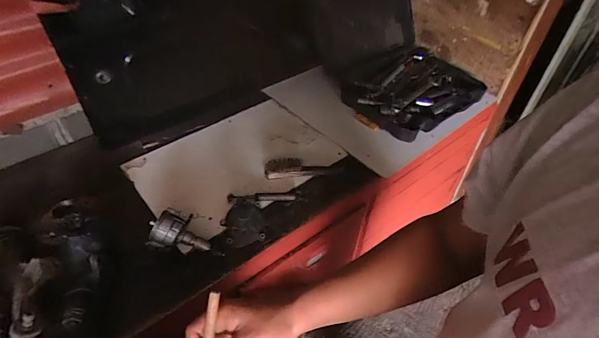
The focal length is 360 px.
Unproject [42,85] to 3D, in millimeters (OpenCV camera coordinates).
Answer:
(-617, -201, 855)

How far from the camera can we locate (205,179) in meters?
0.95

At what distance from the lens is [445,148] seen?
118.7 centimetres

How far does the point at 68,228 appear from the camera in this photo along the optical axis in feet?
2.28

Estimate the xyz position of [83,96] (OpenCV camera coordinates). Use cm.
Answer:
(-52.7, -17.6, 86.9)

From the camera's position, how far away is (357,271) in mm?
418

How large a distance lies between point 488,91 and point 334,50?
0.57 m

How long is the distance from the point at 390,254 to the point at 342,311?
0.287 ft

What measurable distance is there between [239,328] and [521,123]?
33.2 centimetres

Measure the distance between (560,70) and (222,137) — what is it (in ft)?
5.80

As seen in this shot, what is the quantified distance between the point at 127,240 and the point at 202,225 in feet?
0.53

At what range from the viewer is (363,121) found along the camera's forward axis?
3.605 ft

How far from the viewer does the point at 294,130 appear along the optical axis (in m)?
1.10

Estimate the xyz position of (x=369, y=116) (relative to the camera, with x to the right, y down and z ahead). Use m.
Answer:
(0.212, -0.159, 1.081)

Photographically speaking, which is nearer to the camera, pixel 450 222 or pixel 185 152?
pixel 450 222

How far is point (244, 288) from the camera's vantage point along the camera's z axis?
84.1 centimetres

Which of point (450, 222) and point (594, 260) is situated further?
point (450, 222)

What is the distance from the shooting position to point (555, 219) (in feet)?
0.71

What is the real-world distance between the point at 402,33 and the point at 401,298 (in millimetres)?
1172

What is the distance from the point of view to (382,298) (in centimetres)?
41.8

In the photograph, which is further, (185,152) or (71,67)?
(185,152)

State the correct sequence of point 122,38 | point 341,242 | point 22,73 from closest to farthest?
point 22,73 < point 122,38 < point 341,242

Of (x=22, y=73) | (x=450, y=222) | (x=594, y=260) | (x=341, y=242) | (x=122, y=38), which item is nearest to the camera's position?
(x=594, y=260)
